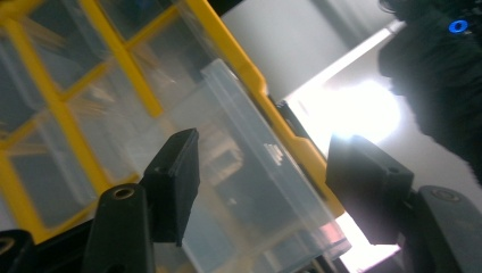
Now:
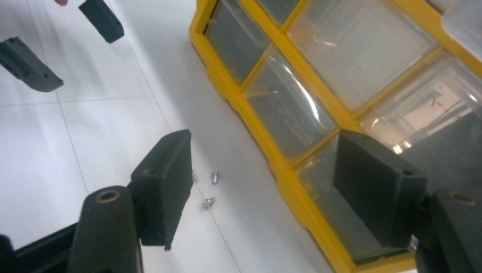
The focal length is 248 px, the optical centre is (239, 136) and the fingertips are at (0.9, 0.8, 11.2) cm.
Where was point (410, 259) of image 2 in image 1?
out of view
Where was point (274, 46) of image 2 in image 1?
[51, 114]
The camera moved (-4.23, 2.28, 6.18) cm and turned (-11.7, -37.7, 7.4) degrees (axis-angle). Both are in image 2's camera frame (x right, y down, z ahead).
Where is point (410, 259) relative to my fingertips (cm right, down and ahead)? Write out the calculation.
In image 1: out of view, so can't triangulate
Depth ≈ 20.0 cm
Right of the camera ≈ 14.0 cm
Down from the camera ≈ 10.1 cm
From the fingertips = (right, down, depth) - fingertips = (14.0, 10.1, 20.0) - (0.9, 0.8, 11.2) = (13.1, 9.3, 8.8) cm
Would closing now pinch that exact spot? no
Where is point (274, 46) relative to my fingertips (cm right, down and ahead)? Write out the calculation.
In image 1: (51, 114)
Lens distortion: small
Without the rotation = (51, 114) rotated by (11.7, 37.7, -7.4) degrees = (235, 81)
Parallax in x = 235 - 274 = -39 px
Pixels from centre = 235 - 239 = -4 px
Depth = (focal length × move right - pixels from centre × move ahead) / parallax = (248 × (-4.23) - (-4) × 6.18) / (-39) = (-1049.04 - (-24.72)) / (-39) = -1024.32 / (-39) = 26.3 cm
Right of the camera = (x - centre x) × depth / focal length = (274 - 239) × 26.3 / 248 = 3.7 cm
Down from the camera = (y - centre y) × depth / focal length = (46 - 136) × 26.3 / 248 = -9.5 cm
From the fingertips = (right, down, depth) - fingertips = (3.7, -9.5, 26.3) - (0.9, 0.8, 11.2) = (2.8, -10.3, 15.1) cm
Would closing now pinch that exact spot? no
